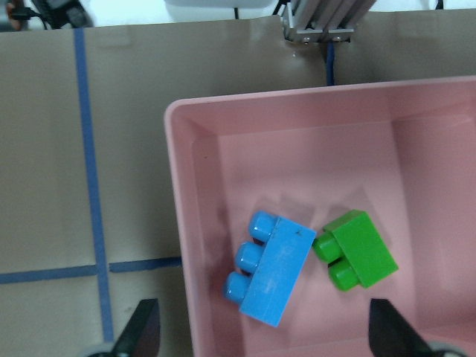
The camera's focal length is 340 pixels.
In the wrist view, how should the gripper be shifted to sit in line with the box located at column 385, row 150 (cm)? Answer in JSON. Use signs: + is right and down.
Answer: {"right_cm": 13.6, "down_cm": -6.5}
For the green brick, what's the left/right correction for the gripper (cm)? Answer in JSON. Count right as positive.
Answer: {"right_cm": 8.7}
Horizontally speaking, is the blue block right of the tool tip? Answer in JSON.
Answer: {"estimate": true}
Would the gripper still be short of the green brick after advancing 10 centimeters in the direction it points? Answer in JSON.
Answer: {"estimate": true}
